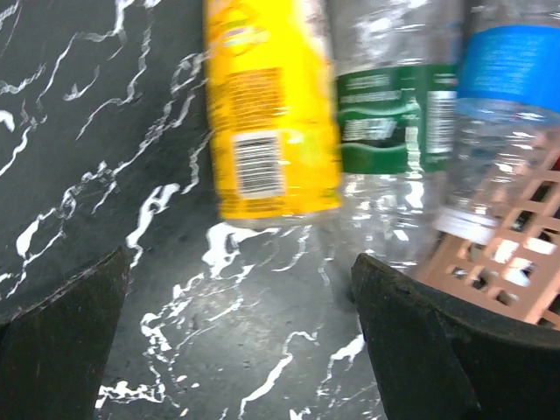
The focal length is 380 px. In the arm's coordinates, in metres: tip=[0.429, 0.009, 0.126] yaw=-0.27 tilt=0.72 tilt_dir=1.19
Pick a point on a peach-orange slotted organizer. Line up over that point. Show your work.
Peach-orange slotted organizer: pixel (555, 249)
Where the gripper would land: (225, 216)
Error right in the image ≈ 0.166 m
Error up in the image ≈ -0.006 m
Image right, in the arm's axes = (cos(yaw), sin(yaw)) = (cos(-0.27), sin(-0.27)) = (0.964, -0.267)
Image up, in the arm's axes = (-sin(yaw), cos(yaw)) = (0.267, 0.964)
Move = error right * image right + error up * image up = 0.166 * (0.964, -0.267) + (-0.006) * (0.267, 0.964) = (0.158, -0.050) m
Target = tip + move = (0.429, 0.009) + (0.158, -0.050) = (0.587, -0.041) m
Length of the move = sqrt(0.158^2 + (-0.050)^2) = 0.166 m
Lined up already (within 0.02 m)? 0.166 >= 0.02, so no
